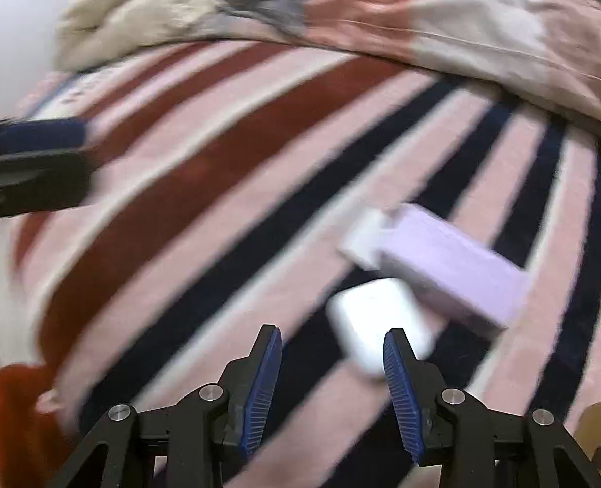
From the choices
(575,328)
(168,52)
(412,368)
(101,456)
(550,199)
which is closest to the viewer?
(101,456)

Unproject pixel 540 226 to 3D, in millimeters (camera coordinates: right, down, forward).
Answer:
(178, -15, 184)

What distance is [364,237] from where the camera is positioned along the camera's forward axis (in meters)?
0.19

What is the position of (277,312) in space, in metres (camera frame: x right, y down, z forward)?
(-0.013, 0.039, 0.175)

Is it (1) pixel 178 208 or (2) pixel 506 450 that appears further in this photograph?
(1) pixel 178 208

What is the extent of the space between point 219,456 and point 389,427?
0.342 feet

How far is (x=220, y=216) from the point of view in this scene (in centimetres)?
21.4

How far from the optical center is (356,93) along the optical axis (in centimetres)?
28.8

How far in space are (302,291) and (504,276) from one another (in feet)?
0.38

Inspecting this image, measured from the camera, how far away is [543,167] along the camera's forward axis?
8.57 inches

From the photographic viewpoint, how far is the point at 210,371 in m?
0.16

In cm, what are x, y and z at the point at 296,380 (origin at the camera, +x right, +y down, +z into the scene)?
(-0.3, 7.1, 15.4)

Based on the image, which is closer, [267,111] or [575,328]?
[575,328]

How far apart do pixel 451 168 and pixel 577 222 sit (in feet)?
0.40

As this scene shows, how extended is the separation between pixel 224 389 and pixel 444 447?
2.35 inches

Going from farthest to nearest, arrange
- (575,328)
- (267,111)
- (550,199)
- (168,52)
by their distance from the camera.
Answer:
(168,52) → (267,111) → (550,199) → (575,328)

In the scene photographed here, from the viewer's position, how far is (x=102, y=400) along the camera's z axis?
0.489 feet

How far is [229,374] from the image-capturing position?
88 mm

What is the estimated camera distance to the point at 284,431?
0.456ft

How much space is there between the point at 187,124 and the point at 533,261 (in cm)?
32.1

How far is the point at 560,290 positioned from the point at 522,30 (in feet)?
0.93

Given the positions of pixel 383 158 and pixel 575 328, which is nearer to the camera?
pixel 575 328

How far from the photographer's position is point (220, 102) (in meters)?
0.30
